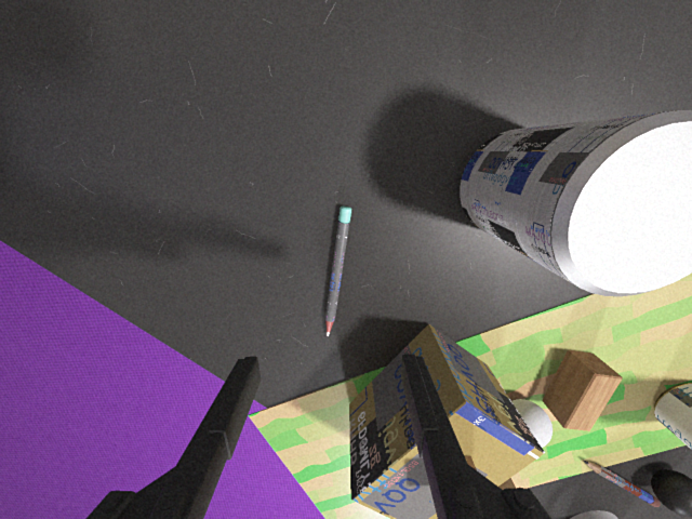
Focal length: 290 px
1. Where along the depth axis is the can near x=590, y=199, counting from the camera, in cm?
11 cm.
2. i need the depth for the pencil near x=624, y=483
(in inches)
12 in.
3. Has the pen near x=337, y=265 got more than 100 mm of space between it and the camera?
Yes.
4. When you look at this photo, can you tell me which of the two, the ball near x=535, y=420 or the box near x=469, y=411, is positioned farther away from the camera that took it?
The ball.
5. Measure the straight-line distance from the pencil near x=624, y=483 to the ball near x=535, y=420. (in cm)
18 cm.
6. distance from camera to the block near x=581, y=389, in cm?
25 cm.
